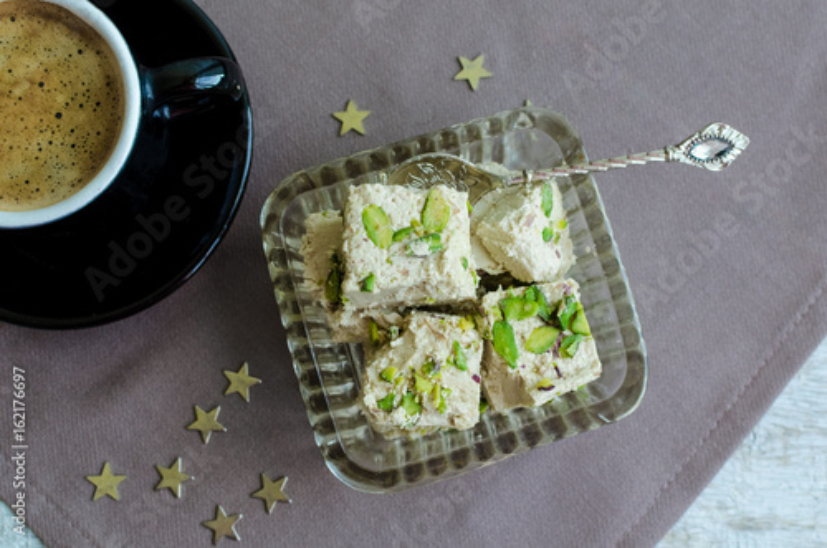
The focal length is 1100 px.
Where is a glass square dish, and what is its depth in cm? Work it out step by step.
Position in the image: (344, 360)
Edges: (305, 399), (606, 217)
Size in pixels = sqrt((606 - 305)^2 + (399 - 217)^2) = 352 px
Actual size: about 12.2 cm
Depth = focal length * actual size / size in pixels = 1100 * 12.2 / 352 = 38.1 cm
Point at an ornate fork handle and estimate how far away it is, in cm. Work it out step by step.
Position in the image: (687, 151)
Edges: (511, 181), (748, 141)
Size in pixels = sqrt((748 - 511)^2 + (181 - 141)^2) = 240 px
Actual size: about 8.0 cm
Depth = focal length * actual size / size in pixels = 1100 * 8.0 / 240 = 36.7 cm
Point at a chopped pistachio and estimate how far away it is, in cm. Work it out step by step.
Position in the image: (505, 343)
Edges: (498, 322), (513, 368)
Size in pixels = sqrt((513 - 498)^2 + (368 - 322)^2) = 48 px
Actual size: about 1.6 cm
Depth = focal length * actual size / size in pixels = 1100 * 1.6 / 48 = 36.7 cm
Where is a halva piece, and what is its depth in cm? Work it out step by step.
Position in the image: (406, 247)
Edges: (343, 244), (470, 250)
Size in pixels = sqrt((470 - 343)^2 + (250 - 244)^2) = 127 px
Actual size: about 4.0 cm
Depth = focal length * actual size / size in pixels = 1100 * 4.0 / 127 = 34.6 cm
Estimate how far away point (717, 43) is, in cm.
42.4
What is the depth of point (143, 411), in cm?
40.1
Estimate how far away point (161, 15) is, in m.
0.368
